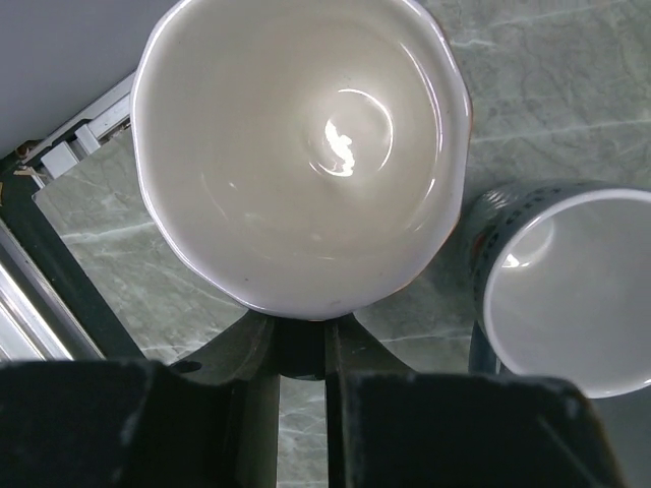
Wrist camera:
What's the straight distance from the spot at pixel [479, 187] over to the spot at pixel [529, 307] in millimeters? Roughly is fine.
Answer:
64
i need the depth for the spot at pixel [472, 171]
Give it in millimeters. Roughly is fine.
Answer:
198
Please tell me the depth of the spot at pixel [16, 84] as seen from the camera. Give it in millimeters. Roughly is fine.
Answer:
190
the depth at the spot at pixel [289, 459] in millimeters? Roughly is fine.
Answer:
257
